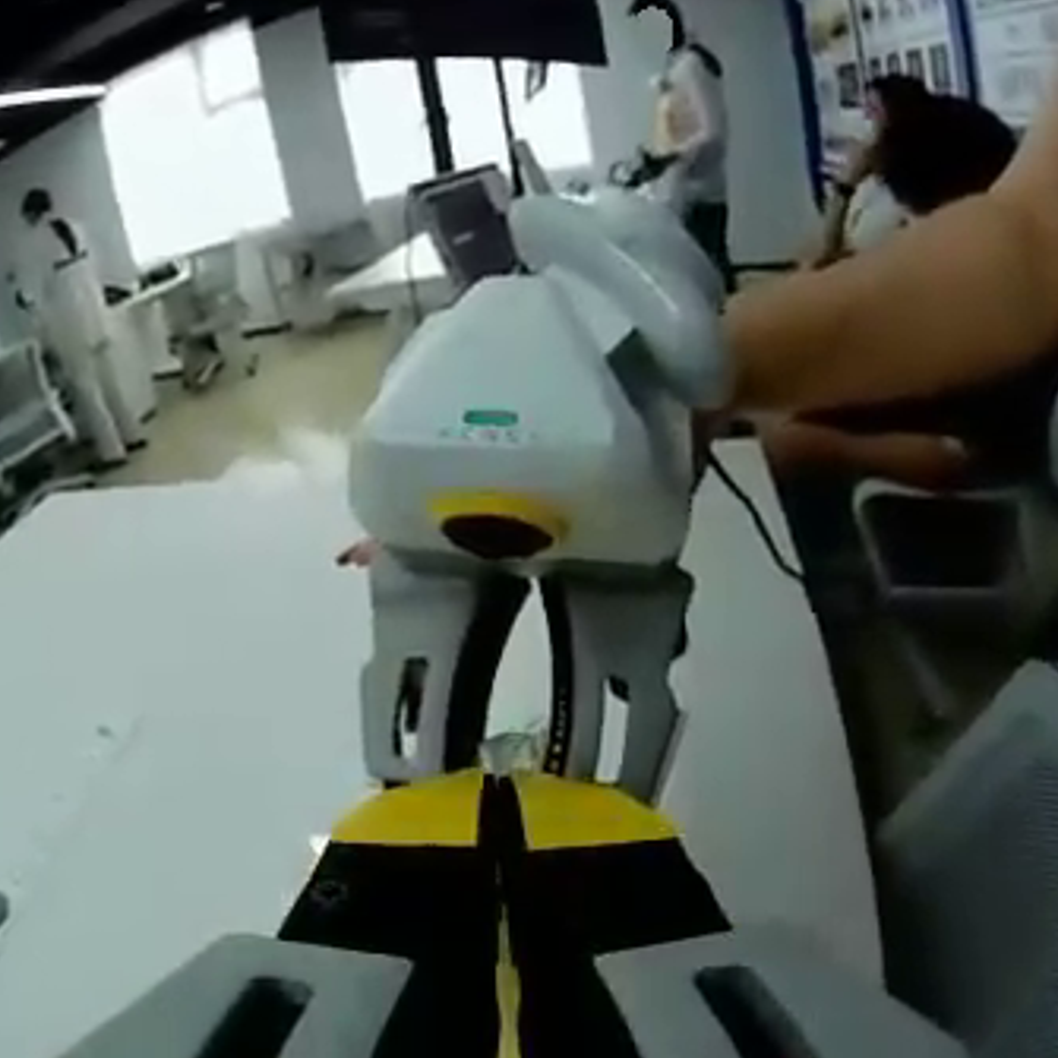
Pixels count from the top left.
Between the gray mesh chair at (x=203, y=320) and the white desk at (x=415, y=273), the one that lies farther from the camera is the gray mesh chair.
